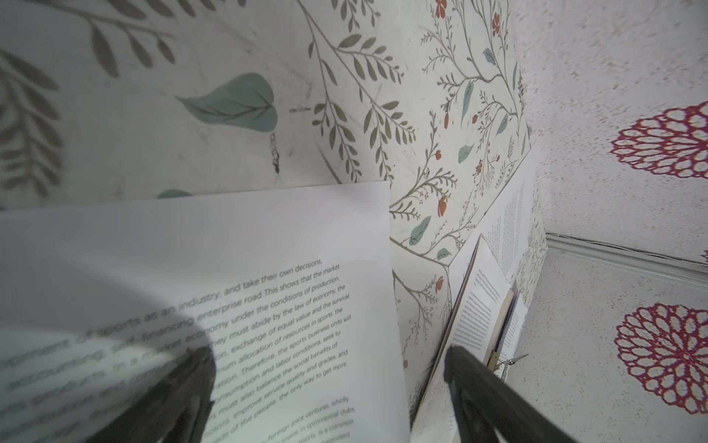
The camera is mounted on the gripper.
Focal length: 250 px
- The surface at x=579, y=153 is less than 0.3 m from camera, true?
- nope
- the camera and the surface at x=221, y=294 more than 0.039 m apart?
- yep
- Depth-wise, the surface at x=525, y=419 or the surface at x=312, y=383: which comes first? Use a full sentence.
- The surface at x=525, y=419 and the surface at x=312, y=383 differ in depth, and the closer of them is the surface at x=525, y=419.
